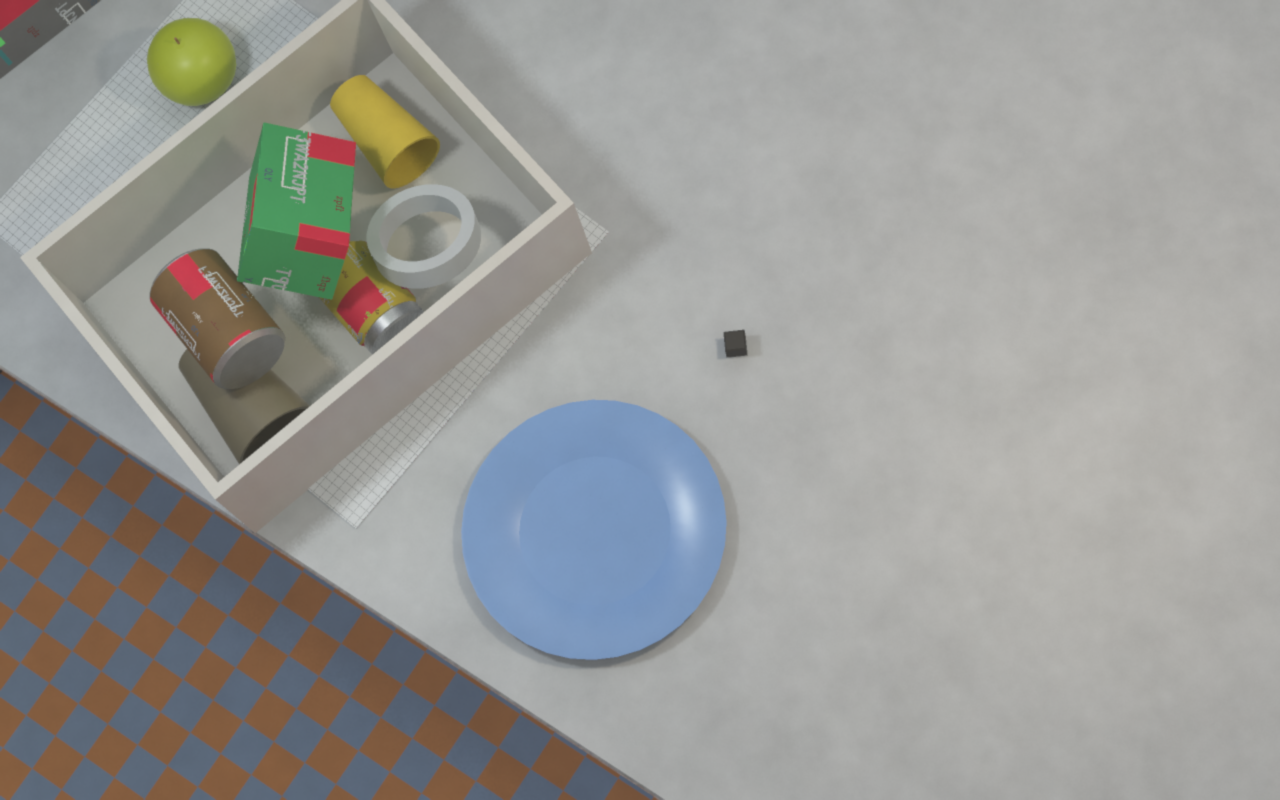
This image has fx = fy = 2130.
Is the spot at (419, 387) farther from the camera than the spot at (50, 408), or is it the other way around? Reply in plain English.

Depth comparison of the spot at (419, 387) and the spot at (50, 408): the farther is the spot at (50, 408).

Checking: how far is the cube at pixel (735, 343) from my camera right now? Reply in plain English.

The estimated depth of the cube at pixel (735, 343) from the camera is 191 centimetres.

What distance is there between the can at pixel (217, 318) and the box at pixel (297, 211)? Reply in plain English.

The real-world distance between the can at pixel (217, 318) and the box at pixel (297, 211) is approximately 12 centimetres.

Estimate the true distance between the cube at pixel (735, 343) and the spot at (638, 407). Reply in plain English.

From the cube at pixel (735, 343) to the spot at (638, 407) it is 10 centimetres.

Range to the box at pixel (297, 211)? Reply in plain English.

The range from the camera to the box at pixel (297, 211) is 184 centimetres.

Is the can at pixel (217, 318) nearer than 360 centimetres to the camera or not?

yes

